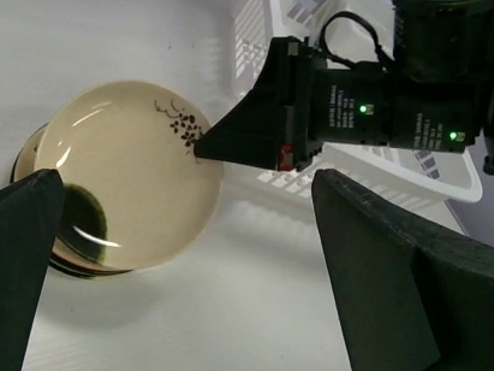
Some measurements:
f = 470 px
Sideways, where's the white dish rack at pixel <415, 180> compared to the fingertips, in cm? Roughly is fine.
Roughly 24 centimeters to the right.
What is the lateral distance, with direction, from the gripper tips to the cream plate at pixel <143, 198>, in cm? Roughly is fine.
Something like 4 centimeters to the left.
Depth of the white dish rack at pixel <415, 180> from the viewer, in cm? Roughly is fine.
It's 51 centimeters away.
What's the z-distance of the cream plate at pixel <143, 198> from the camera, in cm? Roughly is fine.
It's 39 centimeters away.
